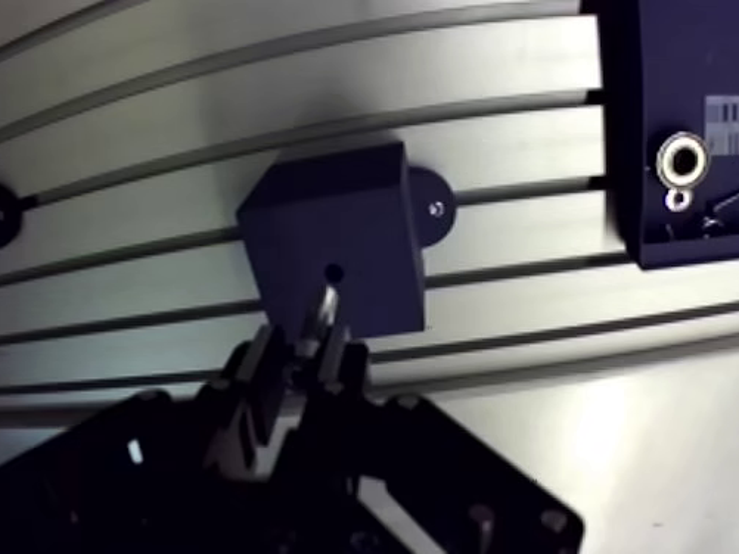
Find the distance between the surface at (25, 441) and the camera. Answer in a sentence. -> The surface at (25, 441) has a depth from the camera of 42.0 centimeters.
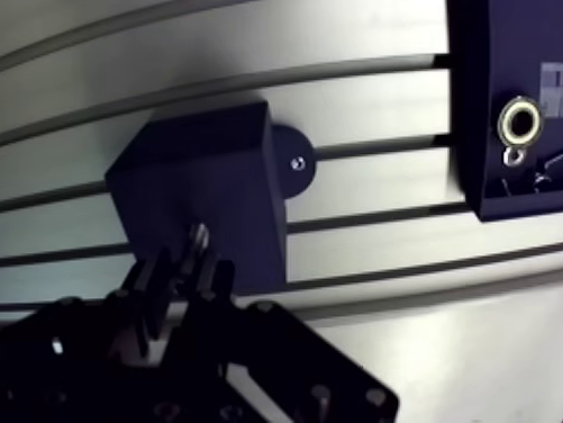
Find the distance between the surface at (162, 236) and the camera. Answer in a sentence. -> The surface at (162, 236) has a depth from the camera of 20.3 centimeters.
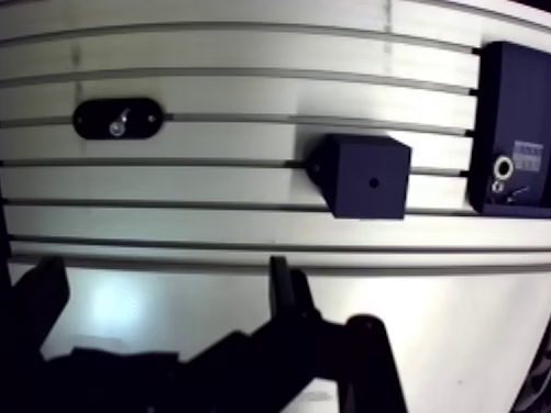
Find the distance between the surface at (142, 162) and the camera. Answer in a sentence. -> The surface at (142, 162) has a depth from the camera of 46.2 centimeters.
